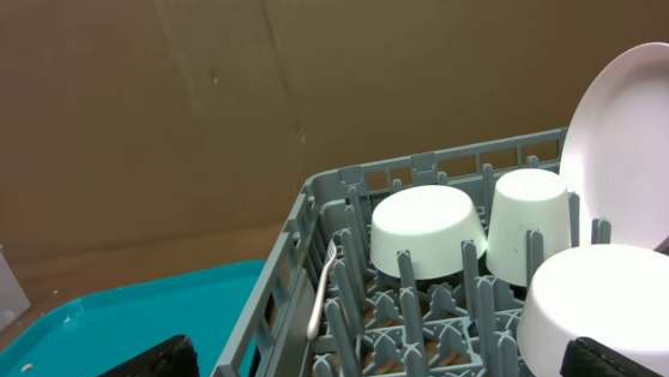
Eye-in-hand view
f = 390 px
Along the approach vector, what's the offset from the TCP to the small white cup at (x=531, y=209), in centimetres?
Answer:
21.2 cm
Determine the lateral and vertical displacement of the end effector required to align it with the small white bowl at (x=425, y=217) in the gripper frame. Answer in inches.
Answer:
1.5 in to the right and 3.1 in down
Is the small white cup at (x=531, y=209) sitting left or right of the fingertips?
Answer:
right
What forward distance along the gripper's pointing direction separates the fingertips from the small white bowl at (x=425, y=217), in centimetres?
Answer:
25.0 cm
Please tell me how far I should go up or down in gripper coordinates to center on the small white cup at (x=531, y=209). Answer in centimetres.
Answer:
5.3 cm down
